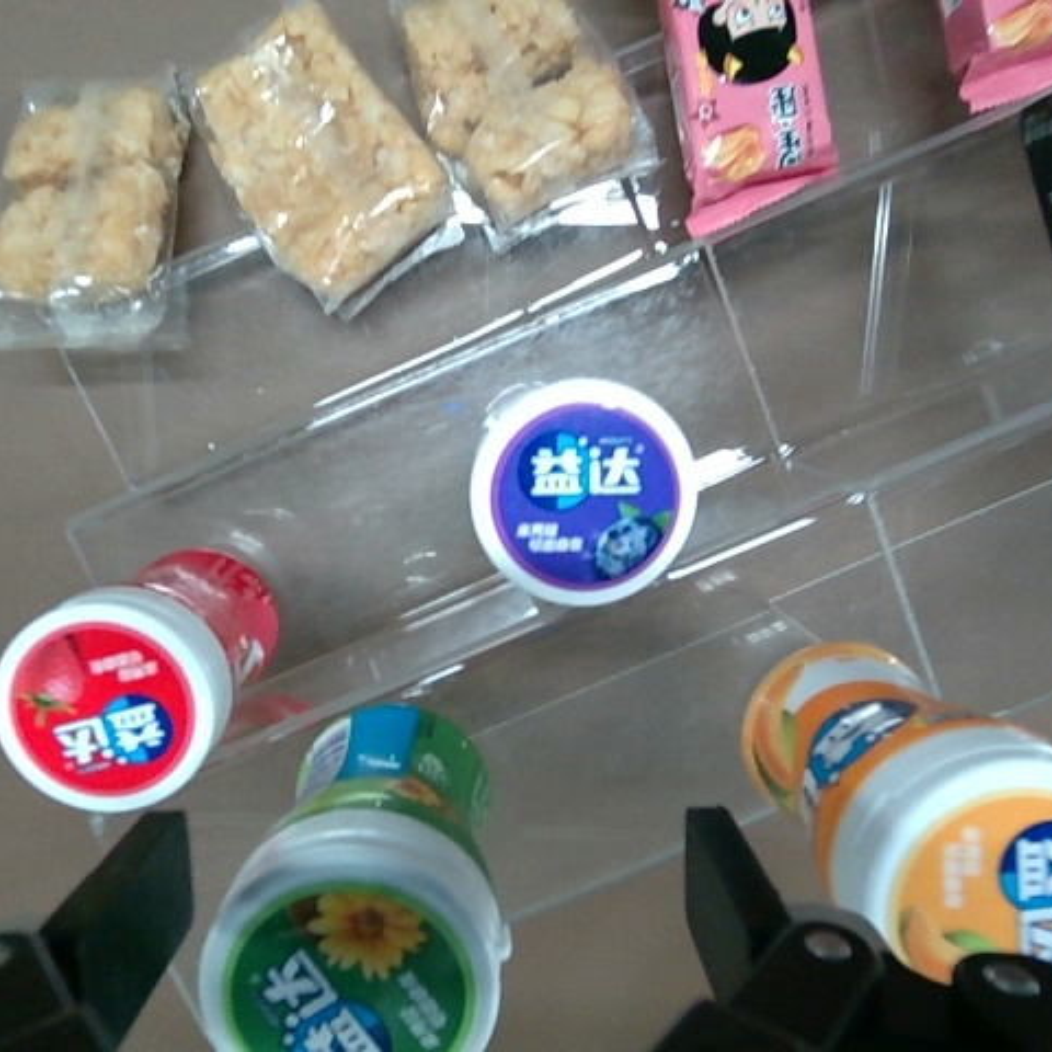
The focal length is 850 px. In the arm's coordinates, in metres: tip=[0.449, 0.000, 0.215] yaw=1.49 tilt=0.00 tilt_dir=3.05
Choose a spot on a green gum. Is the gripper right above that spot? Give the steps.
Green gum: at (364, 917)
Spot straight below the gripper: (478, 587)
Gap right in the image ~ -0.014 m
Gap up in the image ~ -0.013 m
Image right, in the arm's axes = (cos(yaw), sin(yaw)) = (cos(1.49), sin(1.49)) = (0.081, 0.997)
Image up, in the arm's axes = (-sin(yaw), cos(yaw)) = (-0.997, 0.081)
Move = gap right * image right + gap up * image up = -0.014 * (0.081, 0.997) + (-0.013) * (-0.997, 0.081) = (0.012, -0.015) m
Goal = tip + move = (0.449, 0.000) + (0.012, -0.015) = (0.461, -0.015) m
Length of the move = sqrt(0.012**2 + (-0.015)**2) = 0.019 m
Lined up (within 0.02 m)? 0.019 < 0.02, so yes
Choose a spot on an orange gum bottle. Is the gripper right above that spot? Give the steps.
Orange gum bottle: at (961, 842)
Spot straight below the gripper: (478, 587)
Gap right in the image ~ 0.092 m
Gap up in the image ~ -0.004 m
Image right, in the arm's axes = (cos(yaw), sin(yaw)) = (cos(1.49), sin(1.49)) = (0.081, 0.997)
Image up, in the arm's axes = (-sin(yaw), cos(yaw)) = (-0.997, 0.081)
Move = gap right * image right + gap up * image up = 0.092 * (0.081, 0.997) + (-0.004) * (-0.997, 0.081) = (0.011, 0.091) m
Goal = tip + move = (0.449, 0.000) + (0.011, 0.091) = (0.460, 0.091) m
Length of the move = sqrt(0.011**2 + 0.091**2) = 0.092 m
Lined up (within 0.02 m)? 0.092 >= 0.02, so no
